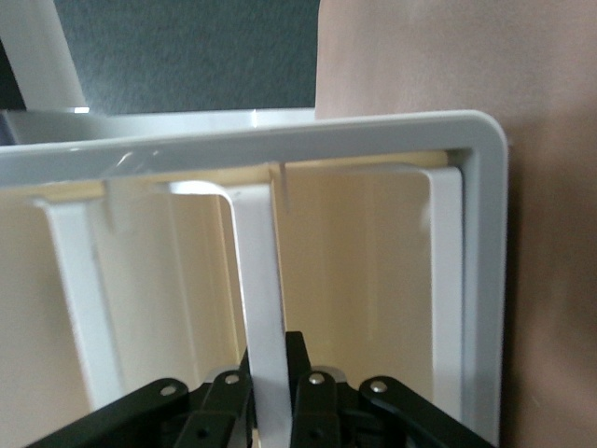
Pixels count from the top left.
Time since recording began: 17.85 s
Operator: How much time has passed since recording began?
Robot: 17.85 seconds
Operator: Estimate depth: the spot at (262, 281).
Robot: 113 mm
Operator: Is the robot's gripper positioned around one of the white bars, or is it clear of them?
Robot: The gripper is positioned around one of the white bars.
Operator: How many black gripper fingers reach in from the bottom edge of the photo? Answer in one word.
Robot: Two
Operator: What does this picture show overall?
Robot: A black gripper reaches around a white bar of a pale plastic container-like object with a rounded grey-white rim, next to a brownish surface.
